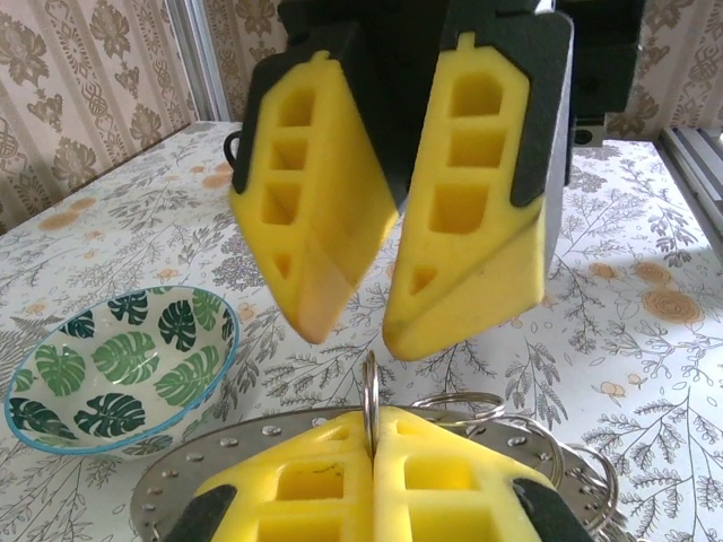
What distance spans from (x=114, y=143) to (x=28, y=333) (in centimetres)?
37.4

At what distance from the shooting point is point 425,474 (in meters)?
0.073

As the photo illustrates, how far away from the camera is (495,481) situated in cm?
6.3

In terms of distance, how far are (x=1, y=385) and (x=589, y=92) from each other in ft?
1.270

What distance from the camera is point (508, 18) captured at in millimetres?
88

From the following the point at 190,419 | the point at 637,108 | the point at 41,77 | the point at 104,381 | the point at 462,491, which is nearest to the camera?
the point at 462,491

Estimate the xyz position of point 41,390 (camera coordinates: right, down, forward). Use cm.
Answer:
(-18.2, 6.6, 24.4)

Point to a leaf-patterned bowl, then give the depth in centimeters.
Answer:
(120, 366), 28.9 centimeters

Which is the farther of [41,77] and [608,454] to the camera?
[41,77]

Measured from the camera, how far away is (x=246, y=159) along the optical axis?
0.107 metres

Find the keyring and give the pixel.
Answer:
[371, 390]

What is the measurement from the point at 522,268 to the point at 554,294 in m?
0.291

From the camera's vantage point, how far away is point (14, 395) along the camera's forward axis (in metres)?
0.228

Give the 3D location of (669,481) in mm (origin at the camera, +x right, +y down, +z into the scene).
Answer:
(159, 109, 227)

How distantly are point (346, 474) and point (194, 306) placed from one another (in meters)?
0.250

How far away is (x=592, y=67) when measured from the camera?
10.9 cm

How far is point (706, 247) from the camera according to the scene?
38.7 centimetres

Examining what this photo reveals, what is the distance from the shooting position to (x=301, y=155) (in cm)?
10.5

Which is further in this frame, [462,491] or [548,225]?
[548,225]
